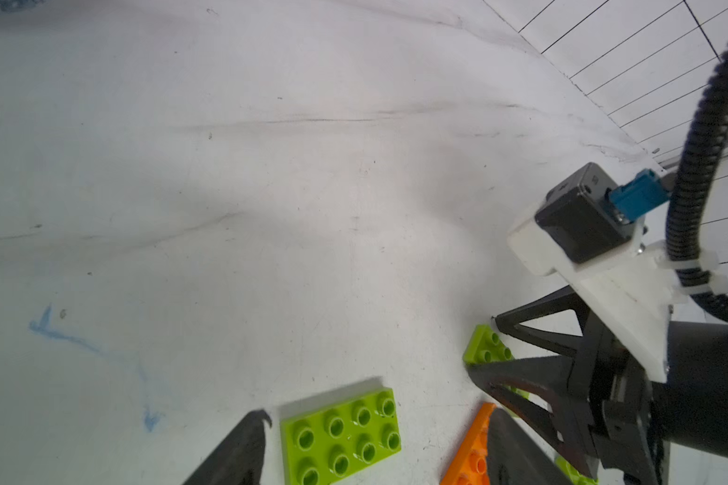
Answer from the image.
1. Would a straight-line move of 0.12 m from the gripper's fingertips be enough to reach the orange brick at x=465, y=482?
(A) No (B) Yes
A
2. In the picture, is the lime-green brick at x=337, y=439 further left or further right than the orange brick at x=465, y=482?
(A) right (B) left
B
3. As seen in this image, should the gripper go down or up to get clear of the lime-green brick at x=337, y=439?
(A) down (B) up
B
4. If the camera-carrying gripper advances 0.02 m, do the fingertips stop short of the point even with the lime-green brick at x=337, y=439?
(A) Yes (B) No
A
